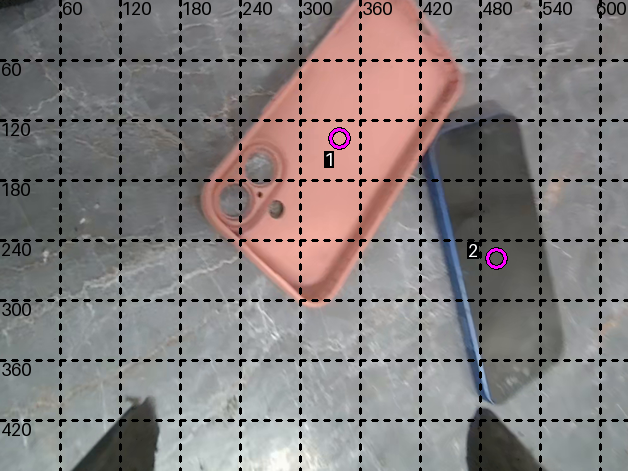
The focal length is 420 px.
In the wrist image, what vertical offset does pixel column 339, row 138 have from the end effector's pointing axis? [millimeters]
14 mm up.
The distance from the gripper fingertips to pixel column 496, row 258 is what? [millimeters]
~179 mm.
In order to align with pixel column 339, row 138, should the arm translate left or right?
Right.
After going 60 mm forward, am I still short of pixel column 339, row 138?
Yes.
